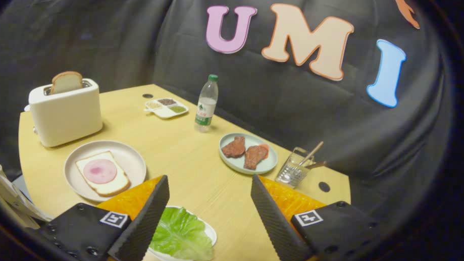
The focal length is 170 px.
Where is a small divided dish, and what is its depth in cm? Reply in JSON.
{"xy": [165, 107], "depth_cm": 70.1}
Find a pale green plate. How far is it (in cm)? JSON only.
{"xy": [235, 163], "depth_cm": 48.1}
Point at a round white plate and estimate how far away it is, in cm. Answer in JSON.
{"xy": [131, 160], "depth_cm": 37.8}
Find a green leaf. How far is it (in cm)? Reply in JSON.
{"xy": [181, 233], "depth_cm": 23.9}
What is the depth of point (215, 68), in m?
0.838
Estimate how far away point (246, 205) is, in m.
0.343
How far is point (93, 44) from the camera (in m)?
0.707
